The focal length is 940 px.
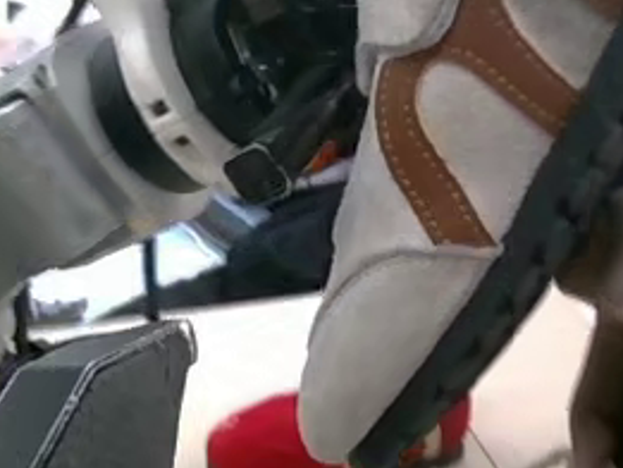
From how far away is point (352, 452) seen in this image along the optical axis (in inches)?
8.13

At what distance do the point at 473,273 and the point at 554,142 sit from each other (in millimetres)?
31

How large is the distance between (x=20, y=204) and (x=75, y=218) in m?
0.015

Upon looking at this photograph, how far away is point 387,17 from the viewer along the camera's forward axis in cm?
19.0

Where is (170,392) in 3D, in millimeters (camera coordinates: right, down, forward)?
(-14, 17, 98)

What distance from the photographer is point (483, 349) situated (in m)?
0.191

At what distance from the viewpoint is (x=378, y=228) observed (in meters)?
0.195

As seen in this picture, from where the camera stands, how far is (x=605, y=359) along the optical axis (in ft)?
0.810

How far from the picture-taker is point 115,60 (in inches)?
10.09

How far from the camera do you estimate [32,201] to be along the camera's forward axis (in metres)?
0.270

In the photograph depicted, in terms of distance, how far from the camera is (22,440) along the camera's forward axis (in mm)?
73

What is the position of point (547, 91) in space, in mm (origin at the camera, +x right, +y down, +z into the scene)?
(46, -28, 180)

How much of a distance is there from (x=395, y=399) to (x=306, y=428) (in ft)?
0.076

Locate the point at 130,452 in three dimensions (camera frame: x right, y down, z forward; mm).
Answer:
(-16, 20, 85)

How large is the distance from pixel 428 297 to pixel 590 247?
0.146ft

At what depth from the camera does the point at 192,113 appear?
0.244 m
